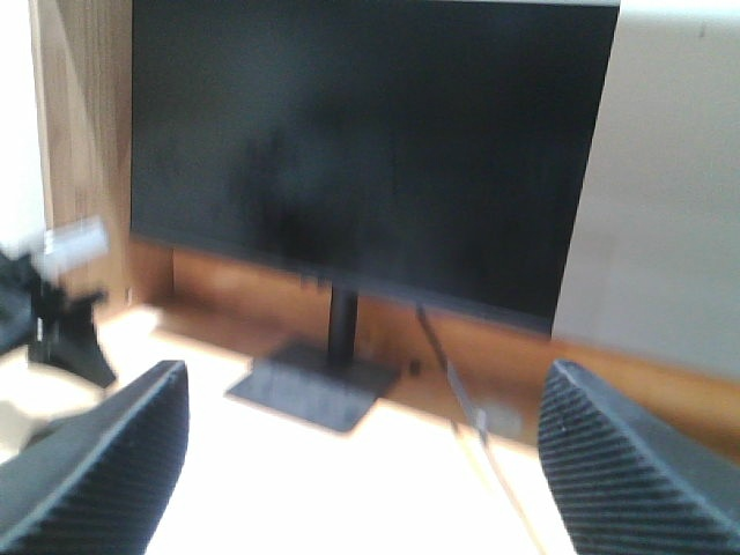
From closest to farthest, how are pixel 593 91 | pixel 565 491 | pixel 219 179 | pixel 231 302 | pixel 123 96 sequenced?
pixel 565 491, pixel 593 91, pixel 219 179, pixel 123 96, pixel 231 302

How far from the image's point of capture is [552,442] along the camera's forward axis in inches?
4.45

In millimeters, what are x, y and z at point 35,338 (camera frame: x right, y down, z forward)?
(-283, 64, 481)

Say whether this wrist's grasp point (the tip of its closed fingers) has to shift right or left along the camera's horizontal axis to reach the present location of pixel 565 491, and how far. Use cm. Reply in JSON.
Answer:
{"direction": "right", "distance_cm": 3.6}

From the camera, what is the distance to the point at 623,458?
0.09 metres

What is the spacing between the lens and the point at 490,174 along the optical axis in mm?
537

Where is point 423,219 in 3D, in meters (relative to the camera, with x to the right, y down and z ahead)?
(0.052, -0.044, 0.574)

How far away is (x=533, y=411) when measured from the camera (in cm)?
70.2

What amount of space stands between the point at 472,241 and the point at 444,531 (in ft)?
0.87

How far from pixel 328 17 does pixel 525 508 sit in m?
0.51

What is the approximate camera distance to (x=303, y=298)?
33.68 inches

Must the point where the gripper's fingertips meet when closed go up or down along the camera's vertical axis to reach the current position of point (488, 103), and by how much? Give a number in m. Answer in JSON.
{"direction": "up", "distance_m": 0.177}

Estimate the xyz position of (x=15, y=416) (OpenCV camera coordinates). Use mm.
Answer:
(-379, 164, 607)

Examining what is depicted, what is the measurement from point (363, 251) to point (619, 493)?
52.5 cm

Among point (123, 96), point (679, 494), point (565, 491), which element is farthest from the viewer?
point (123, 96)

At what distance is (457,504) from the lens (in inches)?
21.18

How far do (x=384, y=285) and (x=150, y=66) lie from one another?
37.8cm

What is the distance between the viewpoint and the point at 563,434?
0.11m

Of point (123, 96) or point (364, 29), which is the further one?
point (123, 96)

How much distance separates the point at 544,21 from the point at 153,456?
0.50 meters

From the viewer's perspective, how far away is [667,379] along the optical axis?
683 millimetres

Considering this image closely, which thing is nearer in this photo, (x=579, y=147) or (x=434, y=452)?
(x=579, y=147)

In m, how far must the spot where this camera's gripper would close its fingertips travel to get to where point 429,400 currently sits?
0.61

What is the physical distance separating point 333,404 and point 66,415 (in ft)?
0.91

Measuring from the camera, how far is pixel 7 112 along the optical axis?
27.88 inches

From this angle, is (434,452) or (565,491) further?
(434,452)

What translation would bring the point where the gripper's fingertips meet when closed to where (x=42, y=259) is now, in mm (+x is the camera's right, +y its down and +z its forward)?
(-274, -32, 354)
